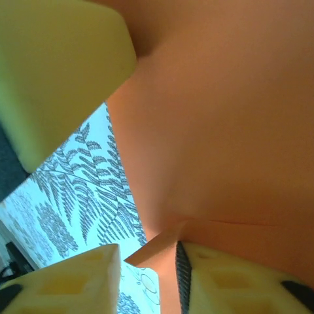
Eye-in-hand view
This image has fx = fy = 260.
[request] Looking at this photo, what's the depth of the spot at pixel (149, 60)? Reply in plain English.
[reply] Its depth is about 0.074 m.
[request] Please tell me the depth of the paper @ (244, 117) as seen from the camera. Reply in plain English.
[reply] Around 0.060 m.
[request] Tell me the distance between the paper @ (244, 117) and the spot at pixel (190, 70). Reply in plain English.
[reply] Estimated: 0.018 m.
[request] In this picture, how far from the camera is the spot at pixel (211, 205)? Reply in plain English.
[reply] 0.077 m from the camera.
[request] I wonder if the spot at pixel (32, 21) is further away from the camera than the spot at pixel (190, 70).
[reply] Nope
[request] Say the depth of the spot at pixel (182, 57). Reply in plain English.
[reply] I'd say 0.066 m.
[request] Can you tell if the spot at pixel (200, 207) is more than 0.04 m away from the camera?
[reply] Yep
